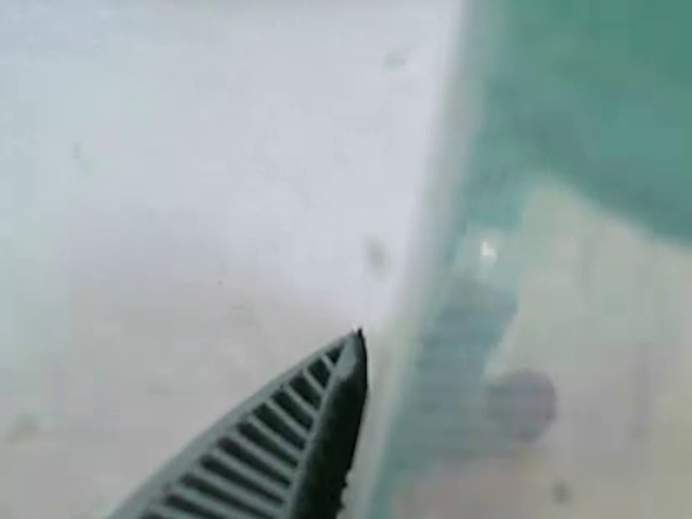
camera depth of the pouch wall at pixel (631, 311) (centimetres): 22.7
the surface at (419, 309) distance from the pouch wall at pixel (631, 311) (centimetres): 6.6
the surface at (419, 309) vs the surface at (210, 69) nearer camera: surface at (419, 309)
